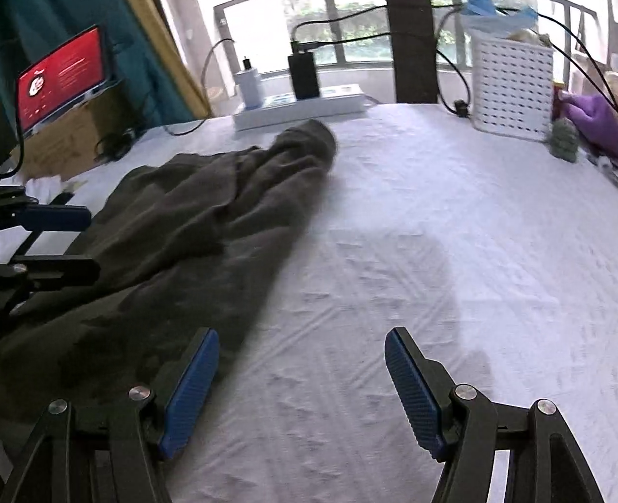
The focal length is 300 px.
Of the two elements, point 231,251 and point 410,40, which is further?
point 410,40

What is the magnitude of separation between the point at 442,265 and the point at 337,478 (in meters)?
0.133

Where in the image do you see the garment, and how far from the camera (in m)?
(189, 235), 0.180 m

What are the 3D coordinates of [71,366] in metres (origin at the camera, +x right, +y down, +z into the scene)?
(-0.152, 0.073, 0.137)

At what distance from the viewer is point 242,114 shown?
15.32 inches

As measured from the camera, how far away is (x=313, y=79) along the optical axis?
361 millimetres

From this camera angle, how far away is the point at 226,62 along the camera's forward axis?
1.775 metres

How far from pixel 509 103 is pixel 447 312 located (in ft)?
0.855

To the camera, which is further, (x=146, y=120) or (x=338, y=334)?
(x=146, y=120)

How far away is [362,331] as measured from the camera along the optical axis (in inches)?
6.05

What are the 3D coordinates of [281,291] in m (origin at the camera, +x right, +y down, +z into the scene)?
(-0.017, 0.025, 0.184)

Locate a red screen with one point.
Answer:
(63, 74)

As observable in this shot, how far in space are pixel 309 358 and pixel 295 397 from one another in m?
0.023

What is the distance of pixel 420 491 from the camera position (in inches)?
3.54

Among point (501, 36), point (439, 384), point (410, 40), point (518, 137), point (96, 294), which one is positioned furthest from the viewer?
point (410, 40)

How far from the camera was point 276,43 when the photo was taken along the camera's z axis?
1709 millimetres

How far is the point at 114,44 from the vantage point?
39.7 centimetres

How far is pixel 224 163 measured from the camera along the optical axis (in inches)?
9.08

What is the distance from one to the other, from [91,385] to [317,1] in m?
2.118
